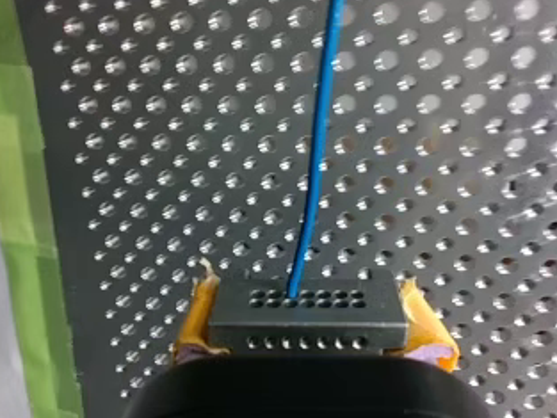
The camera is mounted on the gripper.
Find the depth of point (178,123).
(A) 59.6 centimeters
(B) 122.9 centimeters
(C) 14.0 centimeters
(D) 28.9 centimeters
D
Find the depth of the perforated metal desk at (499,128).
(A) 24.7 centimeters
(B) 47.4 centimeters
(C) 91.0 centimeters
A
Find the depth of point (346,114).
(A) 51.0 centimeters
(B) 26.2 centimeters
B
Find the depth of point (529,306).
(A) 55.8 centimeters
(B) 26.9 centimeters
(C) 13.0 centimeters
B
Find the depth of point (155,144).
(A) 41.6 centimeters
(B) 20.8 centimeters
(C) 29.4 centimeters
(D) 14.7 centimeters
C
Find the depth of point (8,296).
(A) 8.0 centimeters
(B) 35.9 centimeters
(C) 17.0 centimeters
B
